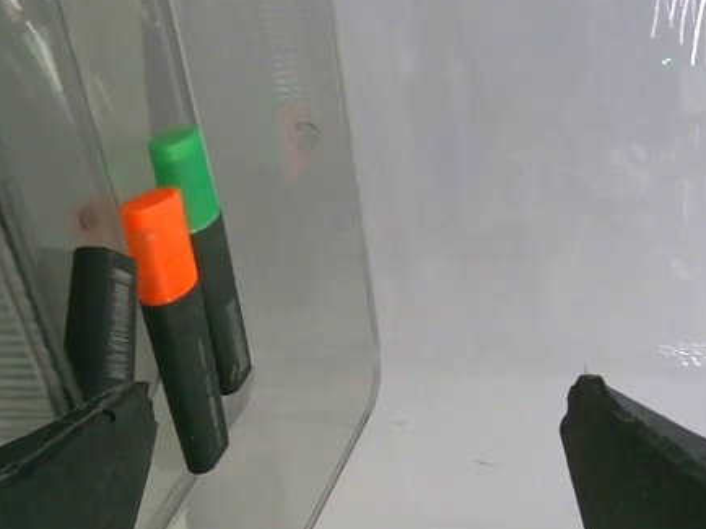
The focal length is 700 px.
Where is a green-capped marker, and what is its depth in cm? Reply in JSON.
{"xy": [178, 147], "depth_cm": 23.8}
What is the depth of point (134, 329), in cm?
21.1
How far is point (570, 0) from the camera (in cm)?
40.0
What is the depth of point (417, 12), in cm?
42.1
